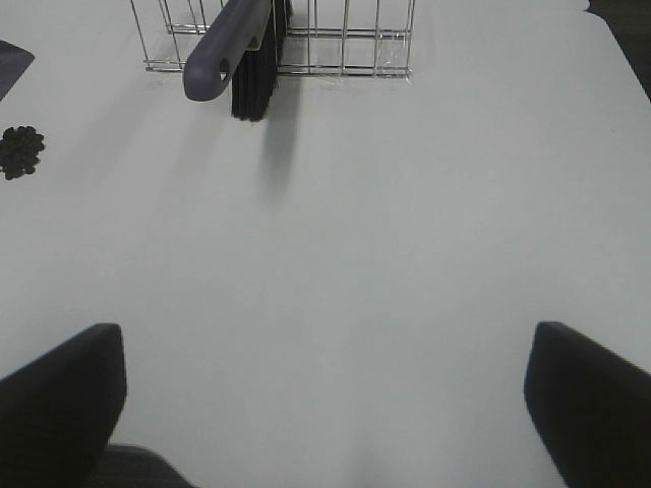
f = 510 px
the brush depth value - 14.5 inches
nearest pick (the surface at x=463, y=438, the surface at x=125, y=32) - the surface at x=463, y=438
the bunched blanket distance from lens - not found
